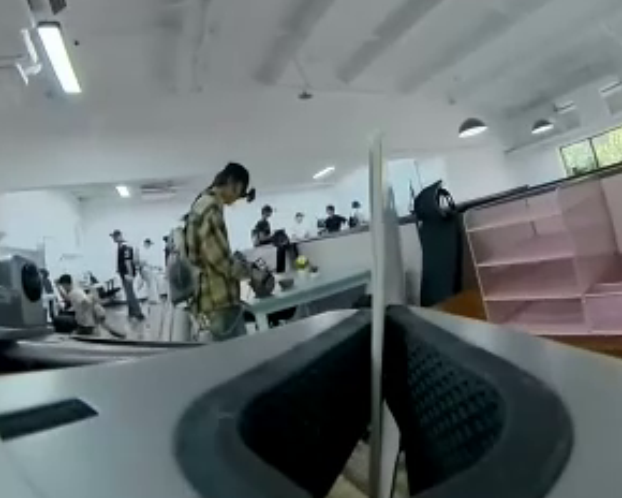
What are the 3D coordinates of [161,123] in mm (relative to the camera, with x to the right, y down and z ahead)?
(-2298, -1729, 4550)

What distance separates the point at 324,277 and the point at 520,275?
157.4 centimetres

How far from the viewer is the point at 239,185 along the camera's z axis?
1.926 m

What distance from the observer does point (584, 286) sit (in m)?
0.464

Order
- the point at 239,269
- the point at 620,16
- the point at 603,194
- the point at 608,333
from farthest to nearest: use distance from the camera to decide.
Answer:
the point at 620,16
the point at 239,269
the point at 603,194
the point at 608,333

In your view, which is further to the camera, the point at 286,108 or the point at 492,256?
the point at 286,108

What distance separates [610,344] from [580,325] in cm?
9.3

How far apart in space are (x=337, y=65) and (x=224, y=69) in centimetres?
182.0

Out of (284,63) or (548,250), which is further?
(284,63)

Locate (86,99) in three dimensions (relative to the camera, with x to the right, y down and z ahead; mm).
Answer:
(-3429, -1918, 4169)

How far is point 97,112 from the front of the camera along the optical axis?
424.3 centimetres

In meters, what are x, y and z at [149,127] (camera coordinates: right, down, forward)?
(-2.473, -1.641, 4.513)

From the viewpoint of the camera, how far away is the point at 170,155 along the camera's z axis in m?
4.730

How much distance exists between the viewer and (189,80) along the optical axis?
407.5 centimetres

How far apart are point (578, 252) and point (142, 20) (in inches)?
161.47

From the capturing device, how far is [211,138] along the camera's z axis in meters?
4.817

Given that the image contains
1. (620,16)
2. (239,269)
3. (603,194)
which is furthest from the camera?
(620,16)

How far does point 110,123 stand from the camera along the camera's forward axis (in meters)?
4.343

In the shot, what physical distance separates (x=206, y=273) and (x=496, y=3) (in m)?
4.666

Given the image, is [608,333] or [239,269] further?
[239,269]

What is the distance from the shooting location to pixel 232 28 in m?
3.320

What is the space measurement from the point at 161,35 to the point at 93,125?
6.403 feet

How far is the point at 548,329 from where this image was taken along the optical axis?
0.558m
